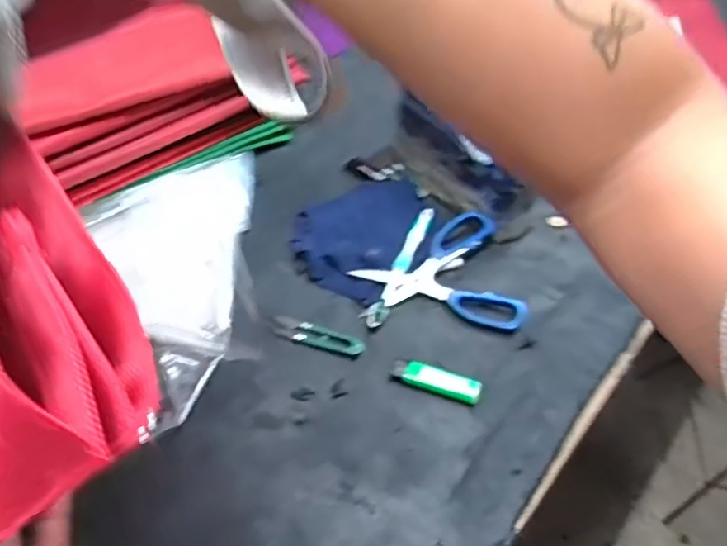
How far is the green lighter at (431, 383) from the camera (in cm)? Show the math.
Edge pixels: (394, 367), (480, 396)
True size ≈ 8.4 cm
Size in pixels = √((480 - 394)² + (396 - 367)²) = 91 px
Focal length ≈ 600 px
Depth = focal length × true size / size in pixels = 600 × 8.4 / 91 = 55.4 cm
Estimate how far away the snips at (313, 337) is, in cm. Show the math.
Edge pixels: (272, 323), (365, 350)
True size ≈ 9.6 cm
Size in pixels = √((365 - 272)² + (350 - 323)²) = 97 px
Depth = focal length × true size / size in pixels = 600 × 9.6 / 97 = 59.4 cm
